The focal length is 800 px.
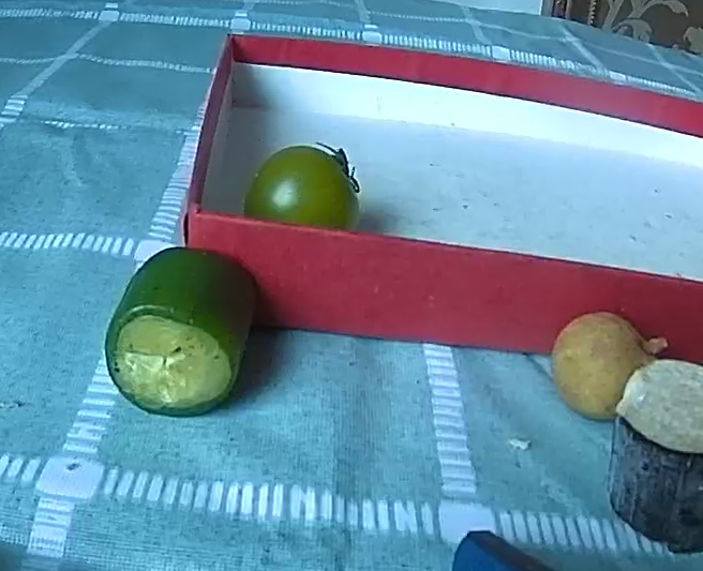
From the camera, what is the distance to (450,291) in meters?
0.213

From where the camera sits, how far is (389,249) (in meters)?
0.205

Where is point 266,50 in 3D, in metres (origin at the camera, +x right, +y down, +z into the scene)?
(-0.037, -0.109, 0.358)

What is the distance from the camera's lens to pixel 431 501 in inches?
6.93

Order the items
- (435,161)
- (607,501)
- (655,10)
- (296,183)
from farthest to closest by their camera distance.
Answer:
1. (655,10)
2. (435,161)
3. (296,183)
4. (607,501)

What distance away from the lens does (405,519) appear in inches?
6.71

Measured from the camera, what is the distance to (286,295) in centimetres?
21.3

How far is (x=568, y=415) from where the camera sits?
211 millimetres

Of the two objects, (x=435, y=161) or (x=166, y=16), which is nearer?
(x=435, y=161)

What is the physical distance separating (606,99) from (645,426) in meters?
0.257

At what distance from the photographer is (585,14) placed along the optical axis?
2.962 ft

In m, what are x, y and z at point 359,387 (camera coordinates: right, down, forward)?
(0.002, 0.026, 0.208)

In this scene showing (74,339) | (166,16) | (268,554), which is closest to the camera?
(268,554)

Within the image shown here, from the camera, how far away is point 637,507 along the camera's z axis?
6.86 inches

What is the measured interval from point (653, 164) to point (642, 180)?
1.05 inches

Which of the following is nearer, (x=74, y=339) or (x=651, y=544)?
(x=651, y=544)

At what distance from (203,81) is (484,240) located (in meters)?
0.193

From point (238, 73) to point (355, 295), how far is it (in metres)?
0.183

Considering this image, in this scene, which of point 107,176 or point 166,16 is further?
point 166,16

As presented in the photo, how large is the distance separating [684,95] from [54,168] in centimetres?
44.9

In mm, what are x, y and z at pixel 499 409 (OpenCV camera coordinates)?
(40, 32, 209)

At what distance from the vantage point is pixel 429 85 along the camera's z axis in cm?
37.2

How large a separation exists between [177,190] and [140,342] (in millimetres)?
124
